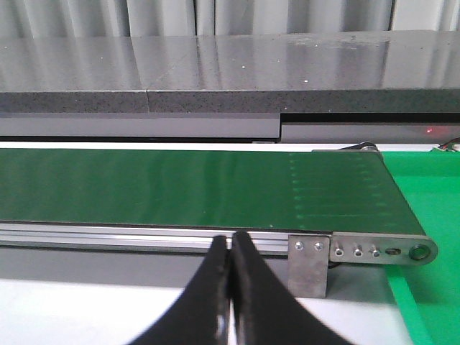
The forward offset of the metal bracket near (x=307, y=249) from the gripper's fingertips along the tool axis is 15.3 centimeters.
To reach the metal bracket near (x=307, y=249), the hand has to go right.
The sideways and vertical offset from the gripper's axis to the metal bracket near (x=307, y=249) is 6.2 centimeters right and 9.8 centimeters down.
